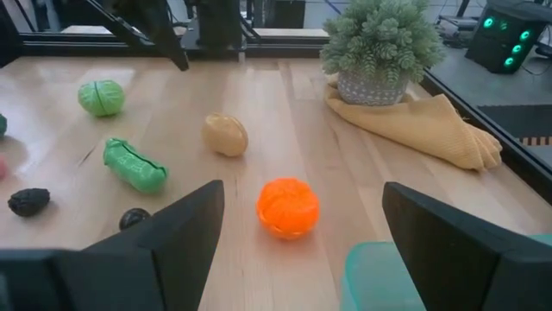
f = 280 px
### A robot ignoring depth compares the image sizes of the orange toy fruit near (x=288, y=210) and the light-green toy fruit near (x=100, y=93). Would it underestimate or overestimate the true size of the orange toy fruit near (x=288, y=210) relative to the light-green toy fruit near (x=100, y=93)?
overestimate

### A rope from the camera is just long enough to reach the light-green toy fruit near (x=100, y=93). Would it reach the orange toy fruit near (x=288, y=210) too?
yes

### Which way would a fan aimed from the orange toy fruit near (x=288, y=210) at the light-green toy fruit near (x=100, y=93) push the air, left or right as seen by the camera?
left

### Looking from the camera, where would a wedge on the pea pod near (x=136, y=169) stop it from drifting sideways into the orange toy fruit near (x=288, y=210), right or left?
right

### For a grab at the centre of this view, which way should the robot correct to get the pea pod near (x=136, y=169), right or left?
left

